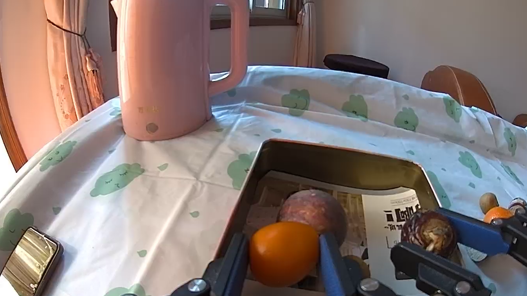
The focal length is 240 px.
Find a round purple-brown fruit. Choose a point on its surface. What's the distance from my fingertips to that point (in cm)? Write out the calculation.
Where the fingertips would meet: at (283, 241), depth ~ 13.1 cm
Round purple-brown fruit: at (313, 211), depth ~ 14.5 cm
Ahead = object depth - fingertip depth = 14.5 - 13.1 = 1.4 cm
Right of the fingertips ~ 1.9 cm
Down from the fingertips ~ -1.5 cm
Total distance = sqrt(ahead**2 + right**2 + down**2) = sqrt(1.4**2 + 1.9**2 + (-1.5)**2) = 2.8 cm
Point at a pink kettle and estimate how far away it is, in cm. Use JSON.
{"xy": [169, 56], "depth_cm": 23.9}
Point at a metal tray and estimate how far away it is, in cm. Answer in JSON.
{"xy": [329, 156], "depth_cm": 21.3}
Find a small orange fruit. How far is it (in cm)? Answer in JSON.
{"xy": [282, 253], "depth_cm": 10.7}
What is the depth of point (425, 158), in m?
0.297
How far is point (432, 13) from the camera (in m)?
1.574
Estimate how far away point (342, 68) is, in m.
1.847
